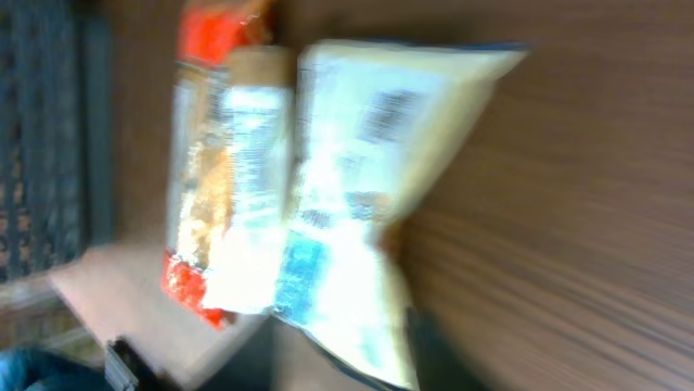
<question>How far away from the viewer does the surface at 17,214 sit? In m, please.</question>
<answer>0.414 m</answer>
<question>Which sits further from the lens, the surface at 525,84 or the surface at 459,243?</question>
<answer>the surface at 459,243</answer>
<question>the depth at the surface at 606,178? In m, please.</question>
<answer>0.169 m</answer>
<question>How far is the surface at 482,279 from where the picture was taken? In m, please.</question>
<answer>0.209 m</answer>
<question>Between the surface at 150,217 and the surface at 238,50, which is nearer the lens?</question>
<answer>the surface at 238,50</answer>
